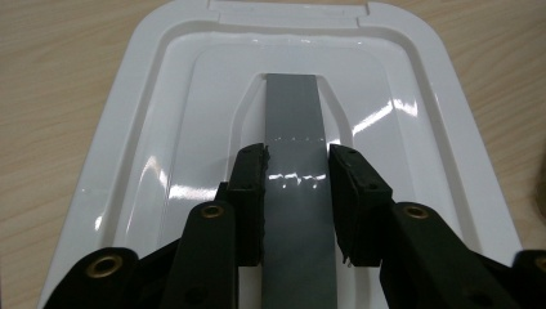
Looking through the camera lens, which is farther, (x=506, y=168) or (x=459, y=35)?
(x=459, y=35)

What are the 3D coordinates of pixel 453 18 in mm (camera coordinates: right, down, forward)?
(168, -126, 257)

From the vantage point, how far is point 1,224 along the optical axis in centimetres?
16.4

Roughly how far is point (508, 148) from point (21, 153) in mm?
337

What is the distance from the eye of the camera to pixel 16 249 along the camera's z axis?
0.16 m

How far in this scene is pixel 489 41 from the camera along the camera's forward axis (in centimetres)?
24.7

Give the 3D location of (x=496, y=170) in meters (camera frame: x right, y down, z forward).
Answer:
(0.156, 0.011, 0.193)

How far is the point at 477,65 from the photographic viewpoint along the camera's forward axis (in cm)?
23.4

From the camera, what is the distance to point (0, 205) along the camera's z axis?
0.552 ft

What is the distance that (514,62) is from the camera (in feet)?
0.78

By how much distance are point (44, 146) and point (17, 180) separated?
26 millimetres

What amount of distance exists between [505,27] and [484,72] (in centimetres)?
6.5

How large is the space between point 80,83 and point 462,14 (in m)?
0.34

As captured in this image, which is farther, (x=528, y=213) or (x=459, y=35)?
(x=459, y=35)

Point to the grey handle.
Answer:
(292, 122)

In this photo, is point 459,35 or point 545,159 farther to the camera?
point 459,35

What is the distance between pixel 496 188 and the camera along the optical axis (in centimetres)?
14.4

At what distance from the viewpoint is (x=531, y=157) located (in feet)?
0.66
